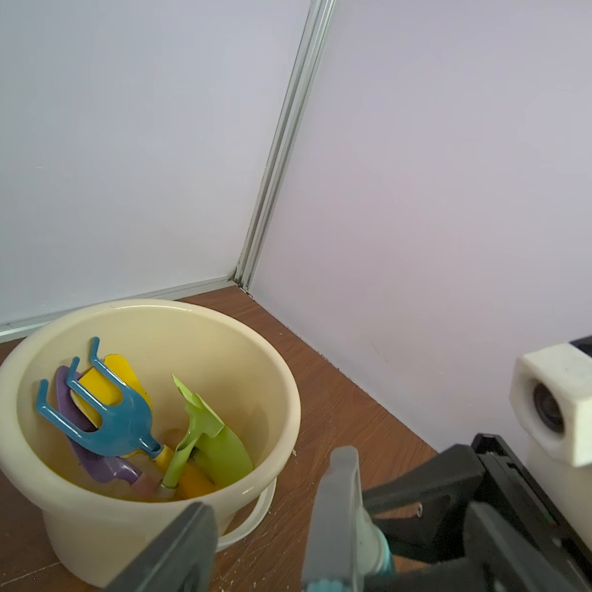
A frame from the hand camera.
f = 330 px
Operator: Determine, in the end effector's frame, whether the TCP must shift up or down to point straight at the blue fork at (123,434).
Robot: For pointing at the blue fork at (123,434), the required vertical shift in the gripper's frame is down.
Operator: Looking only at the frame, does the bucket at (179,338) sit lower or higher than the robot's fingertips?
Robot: In the frame, the bucket at (179,338) appears higher than the robot's fingertips.
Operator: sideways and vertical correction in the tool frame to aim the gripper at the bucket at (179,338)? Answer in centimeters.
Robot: The alignment correction needed for the bucket at (179,338) in the tool frame is 16.7 cm left and 9.1 cm down.
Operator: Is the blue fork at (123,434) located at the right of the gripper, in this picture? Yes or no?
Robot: No.
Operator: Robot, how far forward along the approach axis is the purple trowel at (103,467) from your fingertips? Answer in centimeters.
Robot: Around 13.9 cm forward.
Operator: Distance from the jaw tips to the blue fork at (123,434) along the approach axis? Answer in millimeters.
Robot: Roughly 160 mm.
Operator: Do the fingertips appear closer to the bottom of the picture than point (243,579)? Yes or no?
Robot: No.
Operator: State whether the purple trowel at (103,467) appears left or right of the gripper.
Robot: Easy: left.
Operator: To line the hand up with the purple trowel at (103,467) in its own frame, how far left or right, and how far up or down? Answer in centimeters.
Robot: It's 20.0 cm left and 14.8 cm down in the gripper's frame.
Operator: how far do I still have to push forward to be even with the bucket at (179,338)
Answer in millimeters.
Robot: Approx. 246 mm.
